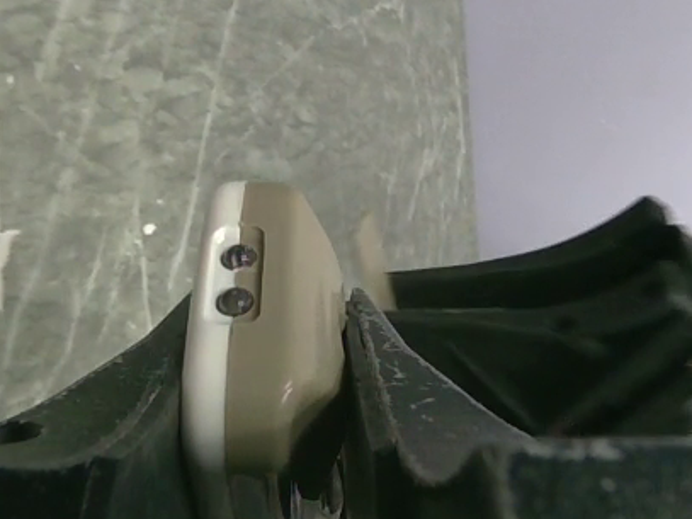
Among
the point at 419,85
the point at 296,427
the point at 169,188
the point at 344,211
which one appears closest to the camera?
the point at 296,427

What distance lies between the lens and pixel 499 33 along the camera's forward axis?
32.12 inches

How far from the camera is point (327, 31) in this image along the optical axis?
1.693 ft

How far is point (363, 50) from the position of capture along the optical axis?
1.865 feet

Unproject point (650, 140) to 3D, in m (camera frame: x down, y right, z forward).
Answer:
(-0.122, 0.309, 0.751)

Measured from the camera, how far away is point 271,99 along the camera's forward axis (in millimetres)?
449

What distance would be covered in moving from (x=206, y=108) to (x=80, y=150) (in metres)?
0.094

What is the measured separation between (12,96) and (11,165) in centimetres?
2.8

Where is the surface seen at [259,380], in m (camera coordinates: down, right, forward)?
(0.015, -0.011, 0.095)

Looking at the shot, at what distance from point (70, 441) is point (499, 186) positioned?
78.2 centimetres

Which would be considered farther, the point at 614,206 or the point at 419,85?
the point at 614,206

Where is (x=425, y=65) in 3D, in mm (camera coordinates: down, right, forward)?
(-184, 75, 689)

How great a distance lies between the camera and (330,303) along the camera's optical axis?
114 mm

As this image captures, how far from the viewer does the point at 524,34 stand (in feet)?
2.635

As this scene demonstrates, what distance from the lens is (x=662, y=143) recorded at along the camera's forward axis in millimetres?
747

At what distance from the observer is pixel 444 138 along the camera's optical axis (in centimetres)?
72.5

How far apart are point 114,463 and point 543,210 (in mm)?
780

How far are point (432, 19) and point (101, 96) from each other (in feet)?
1.530

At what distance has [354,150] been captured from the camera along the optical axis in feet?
1.802

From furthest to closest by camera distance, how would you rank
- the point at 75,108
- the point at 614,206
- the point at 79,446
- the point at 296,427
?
the point at 614,206
the point at 75,108
the point at 296,427
the point at 79,446

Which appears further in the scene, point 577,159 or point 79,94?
point 577,159

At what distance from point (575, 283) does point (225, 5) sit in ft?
0.819
